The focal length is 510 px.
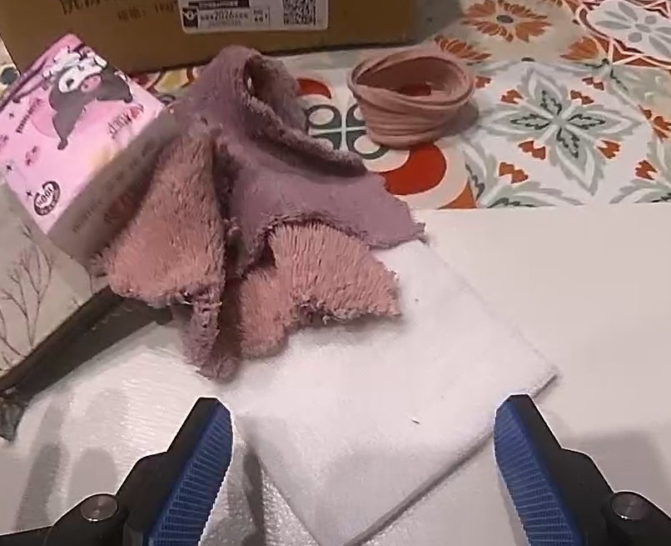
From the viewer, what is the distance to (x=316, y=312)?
0.469ft

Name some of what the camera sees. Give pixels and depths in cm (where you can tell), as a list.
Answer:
- mauve fleece cloth (263,212): 14.8 cm
- coiled pink band (413,92)
- white foam sheet (405,404): 12.9 cm

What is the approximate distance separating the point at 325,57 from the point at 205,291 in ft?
0.518

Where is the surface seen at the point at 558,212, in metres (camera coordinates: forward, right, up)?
(0.164, 0.076, 0.021)

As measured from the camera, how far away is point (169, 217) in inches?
5.47

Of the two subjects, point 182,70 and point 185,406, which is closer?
point 185,406

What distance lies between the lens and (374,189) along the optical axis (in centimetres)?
17.1

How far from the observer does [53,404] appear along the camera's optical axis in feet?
0.466

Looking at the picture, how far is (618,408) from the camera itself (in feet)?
0.401

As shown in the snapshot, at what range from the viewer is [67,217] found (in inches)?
5.03

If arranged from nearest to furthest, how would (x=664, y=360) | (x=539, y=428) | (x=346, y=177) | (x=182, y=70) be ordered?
(x=539, y=428)
(x=664, y=360)
(x=346, y=177)
(x=182, y=70)

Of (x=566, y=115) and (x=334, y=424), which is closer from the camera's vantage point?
(x=334, y=424)

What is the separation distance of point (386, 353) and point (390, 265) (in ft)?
0.099

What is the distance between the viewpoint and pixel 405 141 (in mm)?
187

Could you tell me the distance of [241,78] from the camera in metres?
0.156

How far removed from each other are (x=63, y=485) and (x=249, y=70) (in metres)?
0.143

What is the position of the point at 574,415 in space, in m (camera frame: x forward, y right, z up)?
(0.123, 0.064, -0.038)

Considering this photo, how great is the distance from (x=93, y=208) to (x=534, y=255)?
0.134 meters
